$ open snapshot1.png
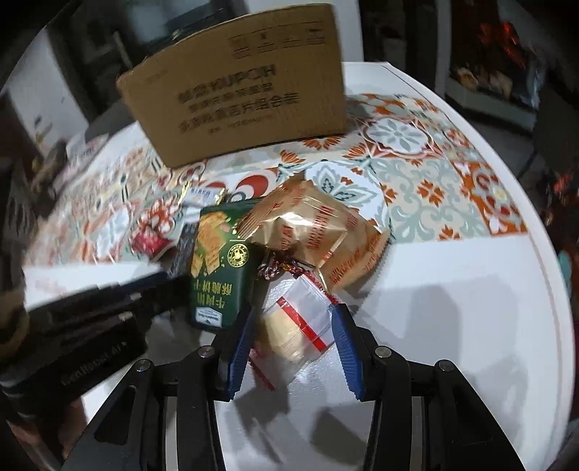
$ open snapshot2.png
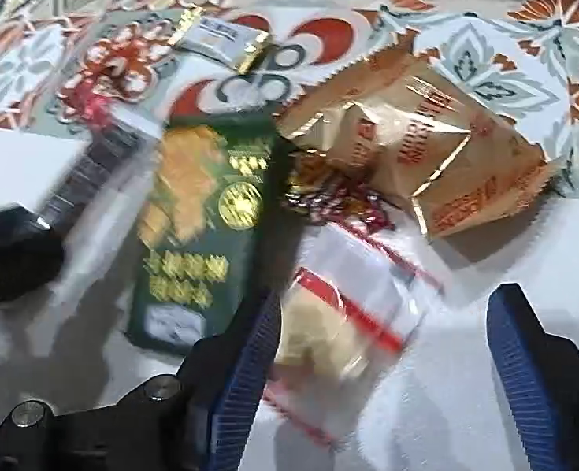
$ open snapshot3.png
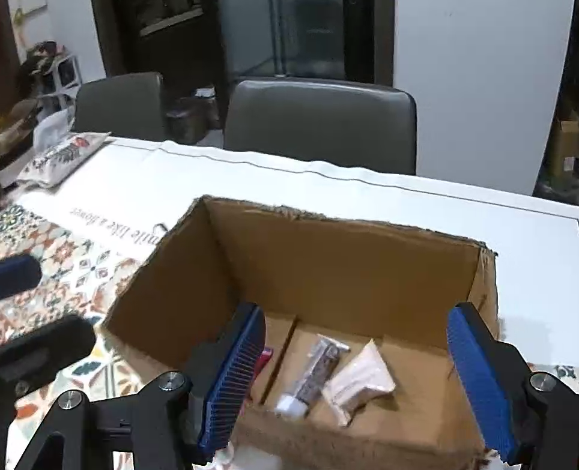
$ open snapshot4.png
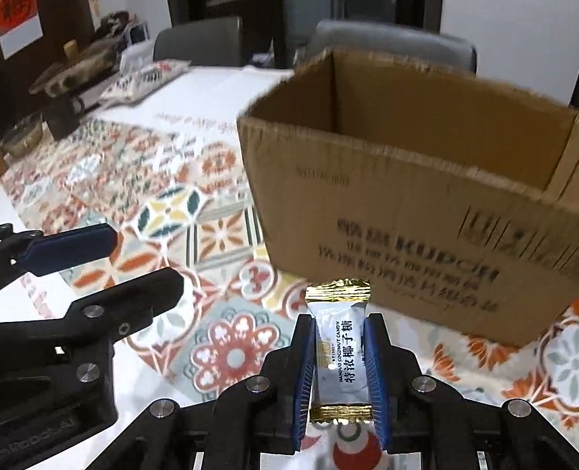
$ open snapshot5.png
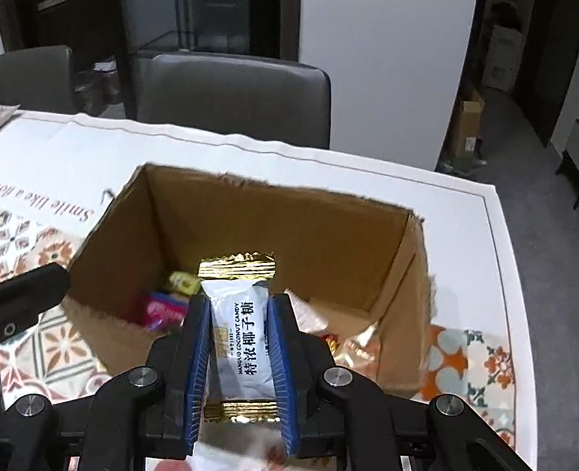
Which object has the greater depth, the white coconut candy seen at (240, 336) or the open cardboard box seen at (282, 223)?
The open cardboard box.

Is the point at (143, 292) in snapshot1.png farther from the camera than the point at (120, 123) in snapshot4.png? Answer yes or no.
No.

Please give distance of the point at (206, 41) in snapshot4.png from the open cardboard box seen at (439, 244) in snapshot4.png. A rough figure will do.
93 cm.

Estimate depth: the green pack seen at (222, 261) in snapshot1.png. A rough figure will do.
13 cm.

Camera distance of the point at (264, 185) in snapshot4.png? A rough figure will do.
20 cm.

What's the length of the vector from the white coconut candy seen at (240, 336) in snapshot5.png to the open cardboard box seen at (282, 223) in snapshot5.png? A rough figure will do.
21 cm.

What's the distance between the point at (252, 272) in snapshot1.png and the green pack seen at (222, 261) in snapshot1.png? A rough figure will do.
2 cm.

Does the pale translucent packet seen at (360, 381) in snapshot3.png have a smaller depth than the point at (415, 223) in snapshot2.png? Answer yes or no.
No.

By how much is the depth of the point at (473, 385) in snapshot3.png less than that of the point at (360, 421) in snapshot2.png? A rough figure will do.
5 cm.

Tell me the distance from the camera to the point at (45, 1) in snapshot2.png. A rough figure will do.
32 cm.

